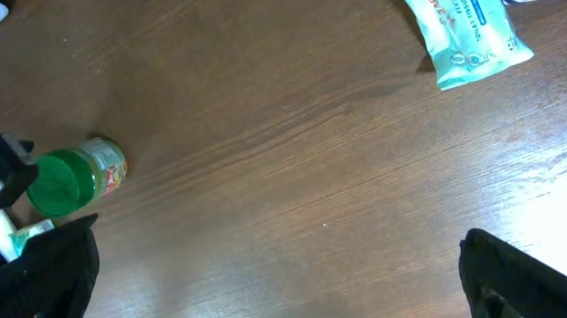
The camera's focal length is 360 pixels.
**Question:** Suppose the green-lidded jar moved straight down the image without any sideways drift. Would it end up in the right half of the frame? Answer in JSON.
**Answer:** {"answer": "no"}

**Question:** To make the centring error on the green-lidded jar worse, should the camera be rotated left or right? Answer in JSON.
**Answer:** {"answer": "right"}

